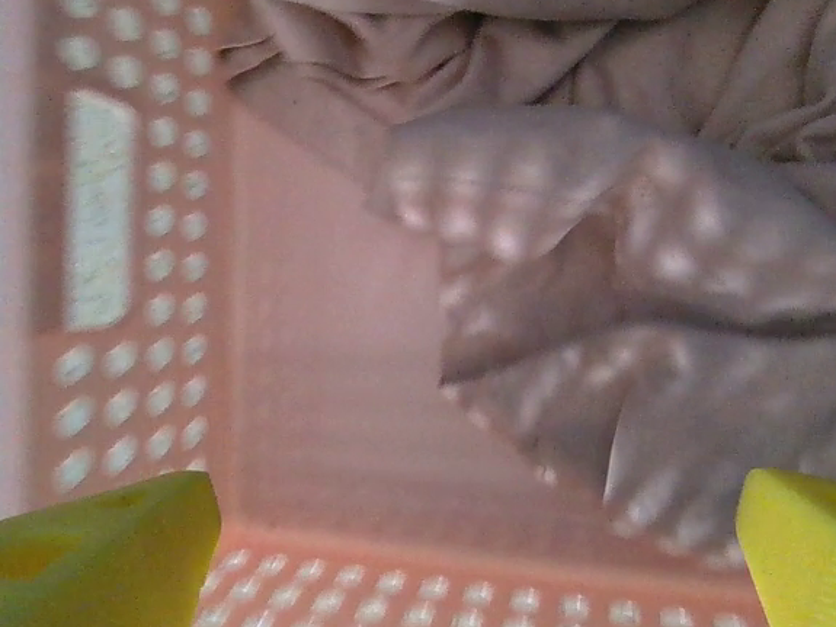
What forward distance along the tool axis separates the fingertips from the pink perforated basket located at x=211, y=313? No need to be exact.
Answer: 12 centimetres
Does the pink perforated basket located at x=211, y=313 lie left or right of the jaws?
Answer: left
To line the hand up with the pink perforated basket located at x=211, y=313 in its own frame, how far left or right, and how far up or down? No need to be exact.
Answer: left 10 centimetres and down 3 centimetres
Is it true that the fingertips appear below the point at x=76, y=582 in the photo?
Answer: no
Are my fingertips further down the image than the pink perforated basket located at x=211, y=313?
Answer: yes
